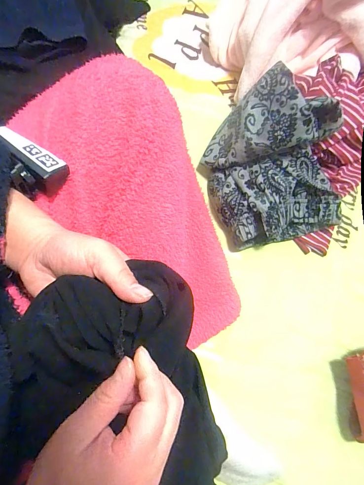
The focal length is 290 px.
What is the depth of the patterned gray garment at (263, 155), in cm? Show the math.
Edges: (276, 63), (276, 243)
Physical size: about 27.2 cm
Size in pixels = 243 - 63 = 180 px
Distance = focal length * physical size / size in pixels = 290 * 27.2 / 180 = 43.8 cm
